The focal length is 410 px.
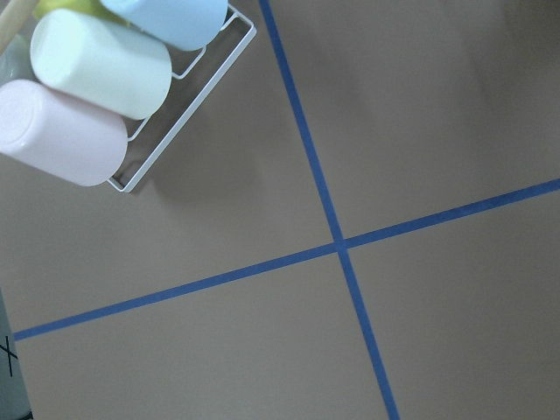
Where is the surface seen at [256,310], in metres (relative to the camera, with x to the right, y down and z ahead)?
(-0.024, 0.100, 0.417)

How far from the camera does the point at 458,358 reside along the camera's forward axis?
379 mm

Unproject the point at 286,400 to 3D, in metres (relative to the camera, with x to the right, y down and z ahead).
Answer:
(0.006, 0.189, 0.408)

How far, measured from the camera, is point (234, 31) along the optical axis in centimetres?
42.3

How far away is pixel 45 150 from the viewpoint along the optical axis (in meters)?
0.31

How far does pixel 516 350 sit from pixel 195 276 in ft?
1.04

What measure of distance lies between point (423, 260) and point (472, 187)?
0.08m

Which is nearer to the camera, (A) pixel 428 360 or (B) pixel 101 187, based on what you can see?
(A) pixel 428 360

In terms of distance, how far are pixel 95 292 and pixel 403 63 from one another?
0.40 metres

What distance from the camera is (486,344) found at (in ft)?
1.23

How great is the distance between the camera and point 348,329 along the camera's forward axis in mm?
399

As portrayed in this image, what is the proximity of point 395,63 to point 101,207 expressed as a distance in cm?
34.6

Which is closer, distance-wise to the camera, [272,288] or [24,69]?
[24,69]

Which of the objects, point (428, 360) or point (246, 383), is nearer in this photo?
point (428, 360)

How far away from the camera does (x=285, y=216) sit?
41.3cm

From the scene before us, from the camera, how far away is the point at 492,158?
0.38 meters

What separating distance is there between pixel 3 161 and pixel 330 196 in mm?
388

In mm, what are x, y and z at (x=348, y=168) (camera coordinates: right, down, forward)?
(67, -43, 402)

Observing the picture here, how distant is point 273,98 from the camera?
16.44 inches

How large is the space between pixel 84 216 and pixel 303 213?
0.25m

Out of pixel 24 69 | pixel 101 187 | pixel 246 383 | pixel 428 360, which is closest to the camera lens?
pixel 24 69

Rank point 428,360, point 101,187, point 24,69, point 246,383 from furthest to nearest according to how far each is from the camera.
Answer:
point 101,187 → point 246,383 → point 428,360 → point 24,69

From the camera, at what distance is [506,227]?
373 mm
